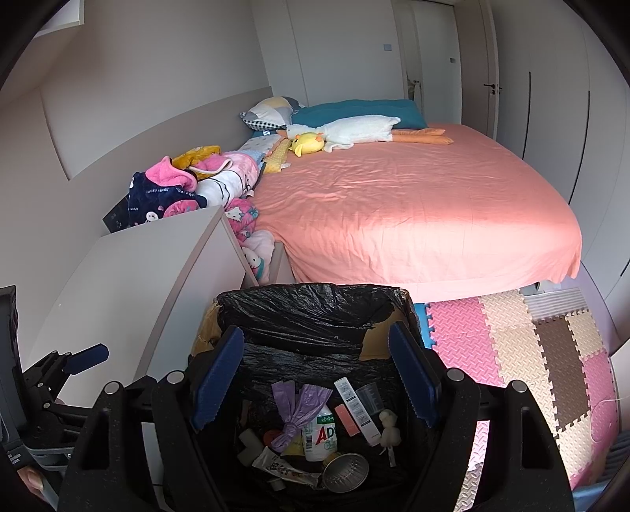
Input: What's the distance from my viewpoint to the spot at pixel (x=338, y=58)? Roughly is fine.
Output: 7 ft.
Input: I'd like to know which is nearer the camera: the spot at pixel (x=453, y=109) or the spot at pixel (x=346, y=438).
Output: The spot at pixel (x=346, y=438).
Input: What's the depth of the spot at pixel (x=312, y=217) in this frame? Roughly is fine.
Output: 3 ft.
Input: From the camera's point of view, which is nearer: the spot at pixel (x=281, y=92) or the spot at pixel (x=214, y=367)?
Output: The spot at pixel (x=214, y=367).
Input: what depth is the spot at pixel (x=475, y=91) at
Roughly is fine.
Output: 6 ft.
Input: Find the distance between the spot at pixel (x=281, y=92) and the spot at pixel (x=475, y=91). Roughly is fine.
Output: 8 ft.
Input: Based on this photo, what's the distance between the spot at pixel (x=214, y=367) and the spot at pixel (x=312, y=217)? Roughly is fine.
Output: 3 ft.
